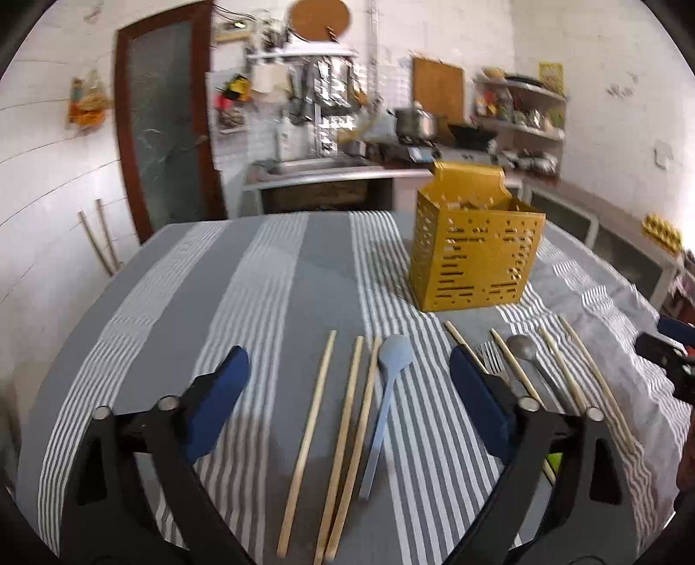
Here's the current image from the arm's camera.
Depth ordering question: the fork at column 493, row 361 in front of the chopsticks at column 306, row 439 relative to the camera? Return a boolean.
false
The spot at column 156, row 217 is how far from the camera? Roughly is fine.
132 cm
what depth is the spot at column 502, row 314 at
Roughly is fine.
30 cm
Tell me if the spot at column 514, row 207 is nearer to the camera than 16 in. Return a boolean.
true
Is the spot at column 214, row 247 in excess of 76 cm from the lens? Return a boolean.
false
